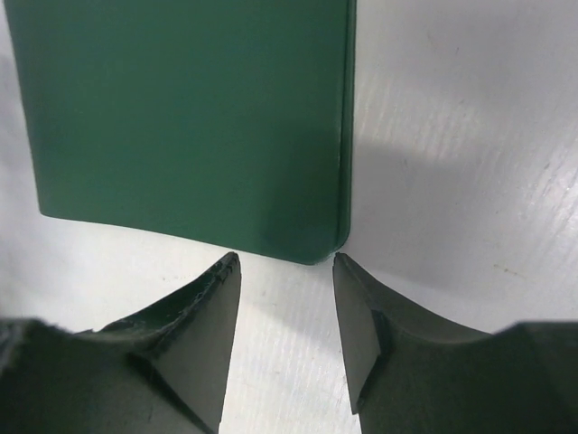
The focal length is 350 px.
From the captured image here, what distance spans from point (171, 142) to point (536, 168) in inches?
6.33

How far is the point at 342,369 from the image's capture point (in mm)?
165

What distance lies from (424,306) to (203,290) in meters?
0.089

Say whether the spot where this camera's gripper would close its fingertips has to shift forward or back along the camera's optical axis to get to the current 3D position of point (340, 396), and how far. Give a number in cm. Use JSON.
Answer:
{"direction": "forward", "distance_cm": 2.2}

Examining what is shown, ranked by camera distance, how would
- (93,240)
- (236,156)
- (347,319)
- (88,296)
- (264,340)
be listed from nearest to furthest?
(347,319) < (236,156) < (264,340) < (93,240) < (88,296)

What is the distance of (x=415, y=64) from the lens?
0.396 ft

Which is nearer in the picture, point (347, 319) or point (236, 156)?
point (347, 319)

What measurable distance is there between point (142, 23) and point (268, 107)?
0.277 ft

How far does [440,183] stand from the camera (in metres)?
0.126

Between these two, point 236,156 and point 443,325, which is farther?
point 236,156

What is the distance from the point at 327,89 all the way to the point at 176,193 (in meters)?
0.099

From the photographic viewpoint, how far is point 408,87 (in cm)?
12.4

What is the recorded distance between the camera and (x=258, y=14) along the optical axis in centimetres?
14.3

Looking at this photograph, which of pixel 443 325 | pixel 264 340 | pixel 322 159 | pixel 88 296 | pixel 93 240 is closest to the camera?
pixel 443 325

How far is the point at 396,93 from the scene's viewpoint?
0.414 ft

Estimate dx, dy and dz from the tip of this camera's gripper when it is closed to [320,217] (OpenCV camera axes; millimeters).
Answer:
(14, -19, 3)

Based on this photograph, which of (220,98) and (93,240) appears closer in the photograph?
(220,98)

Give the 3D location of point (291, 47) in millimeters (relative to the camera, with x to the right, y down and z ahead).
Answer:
(0, -69, 140)

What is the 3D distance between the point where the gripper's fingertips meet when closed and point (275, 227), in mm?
21

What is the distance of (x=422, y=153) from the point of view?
12.6 centimetres

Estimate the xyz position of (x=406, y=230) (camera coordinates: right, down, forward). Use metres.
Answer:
(0.045, 0.004, 0.136)

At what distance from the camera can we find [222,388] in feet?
0.363

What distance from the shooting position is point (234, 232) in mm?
177

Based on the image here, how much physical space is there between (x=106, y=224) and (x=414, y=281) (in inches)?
7.74

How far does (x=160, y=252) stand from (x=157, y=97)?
0.089 m

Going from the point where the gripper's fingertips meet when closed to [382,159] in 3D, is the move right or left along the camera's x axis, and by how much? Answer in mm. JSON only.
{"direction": "right", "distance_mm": 37}

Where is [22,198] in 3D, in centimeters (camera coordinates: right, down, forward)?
(-21.6, -1.7, 28.0)
